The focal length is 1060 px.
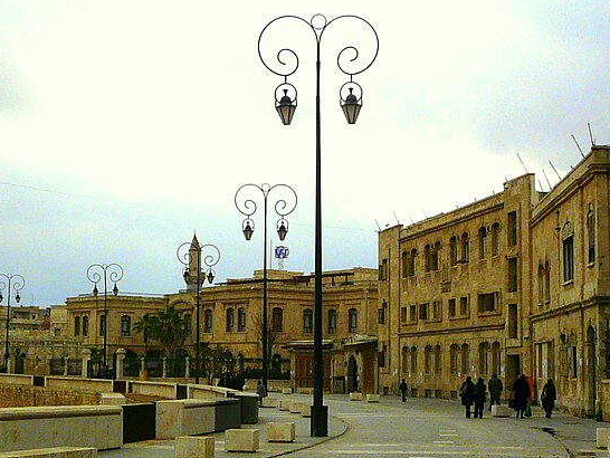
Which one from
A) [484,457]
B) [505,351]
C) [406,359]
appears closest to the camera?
[484,457]

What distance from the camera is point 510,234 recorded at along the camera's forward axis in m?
56.1

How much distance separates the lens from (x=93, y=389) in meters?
49.6

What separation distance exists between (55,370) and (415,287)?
2635cm

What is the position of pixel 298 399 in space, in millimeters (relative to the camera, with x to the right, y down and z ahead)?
(-337, 9355, 58303)

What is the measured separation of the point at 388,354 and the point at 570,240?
1200 inches

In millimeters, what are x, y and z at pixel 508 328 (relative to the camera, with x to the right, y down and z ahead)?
(10683, 5242, 55856)

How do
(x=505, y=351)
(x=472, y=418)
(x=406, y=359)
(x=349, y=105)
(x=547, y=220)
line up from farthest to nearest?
(x=406, y=359) > (x=505, y=351) > (x=547, y=220) > (x=472, y=418) > (x=349, y=105)

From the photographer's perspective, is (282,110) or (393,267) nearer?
(282,110)

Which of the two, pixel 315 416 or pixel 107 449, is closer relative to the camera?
pixel 107 449

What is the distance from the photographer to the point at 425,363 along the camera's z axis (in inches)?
2619

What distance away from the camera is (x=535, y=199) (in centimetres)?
5320

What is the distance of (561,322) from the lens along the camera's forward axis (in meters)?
43.7

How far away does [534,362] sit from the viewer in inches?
2026

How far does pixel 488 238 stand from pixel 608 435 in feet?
116

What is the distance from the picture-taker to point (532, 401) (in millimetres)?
50698

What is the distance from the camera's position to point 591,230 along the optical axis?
38282 millimetres

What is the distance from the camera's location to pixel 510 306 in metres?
55.9

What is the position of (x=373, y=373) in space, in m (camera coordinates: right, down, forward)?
(4.71, 9.92, 72.90)

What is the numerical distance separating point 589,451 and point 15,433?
1215 centimetres

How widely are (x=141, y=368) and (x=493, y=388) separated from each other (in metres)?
34.4

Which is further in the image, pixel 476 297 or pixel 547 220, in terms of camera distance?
pixel 476 297

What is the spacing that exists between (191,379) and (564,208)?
119 feet
